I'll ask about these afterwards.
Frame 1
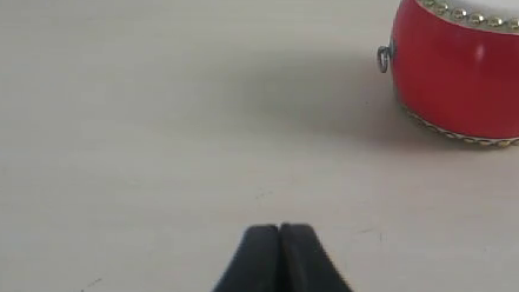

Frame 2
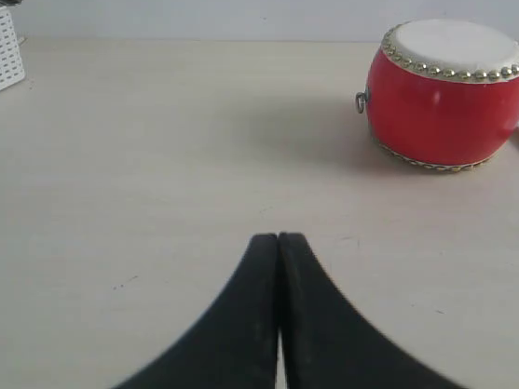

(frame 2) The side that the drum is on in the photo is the right.
